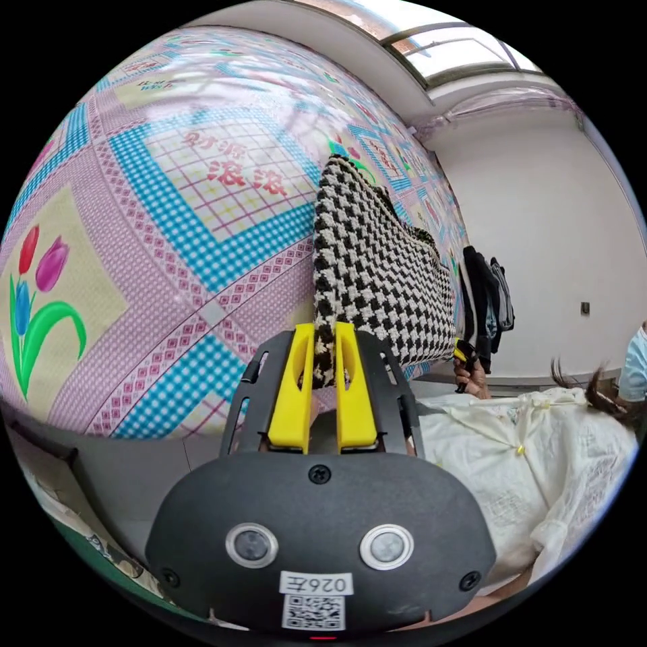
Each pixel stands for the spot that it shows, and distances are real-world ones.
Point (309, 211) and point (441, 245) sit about 73.0cm from each other.
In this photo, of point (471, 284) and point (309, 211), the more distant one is point (471, 284).
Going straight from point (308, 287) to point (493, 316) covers 98.5cm.
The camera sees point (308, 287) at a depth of 21.9cm.
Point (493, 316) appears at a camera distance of 72.9cm.
